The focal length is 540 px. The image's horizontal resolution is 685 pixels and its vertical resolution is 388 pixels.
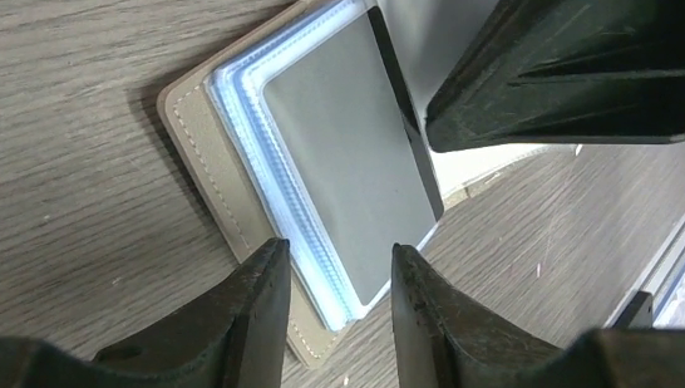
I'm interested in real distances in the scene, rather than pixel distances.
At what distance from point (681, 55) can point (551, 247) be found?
0.190m

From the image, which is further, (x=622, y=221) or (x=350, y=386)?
(x=622, y=221)

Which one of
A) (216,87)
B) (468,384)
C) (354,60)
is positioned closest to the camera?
(468,384)

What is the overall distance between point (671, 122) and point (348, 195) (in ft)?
0.325

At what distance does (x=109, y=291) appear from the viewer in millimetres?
134

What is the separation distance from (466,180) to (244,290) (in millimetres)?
137

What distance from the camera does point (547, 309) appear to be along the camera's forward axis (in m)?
0.327

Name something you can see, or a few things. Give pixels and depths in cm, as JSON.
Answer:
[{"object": "grey card", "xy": [343, 155], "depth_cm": 16.5}]

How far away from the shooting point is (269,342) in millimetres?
109

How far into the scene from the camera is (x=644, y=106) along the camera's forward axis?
6.44 inches

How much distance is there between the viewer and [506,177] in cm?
27.2

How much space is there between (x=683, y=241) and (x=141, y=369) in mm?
620

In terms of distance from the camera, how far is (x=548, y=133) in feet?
0.566

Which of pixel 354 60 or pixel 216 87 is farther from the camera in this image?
pixel 354 60

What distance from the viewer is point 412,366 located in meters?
0.098

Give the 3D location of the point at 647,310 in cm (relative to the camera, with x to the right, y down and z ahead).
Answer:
(25.9, 9.9, 45.4)

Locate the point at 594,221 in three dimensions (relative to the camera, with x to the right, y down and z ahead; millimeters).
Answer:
(172, 19, 369)

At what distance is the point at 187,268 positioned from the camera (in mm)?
149
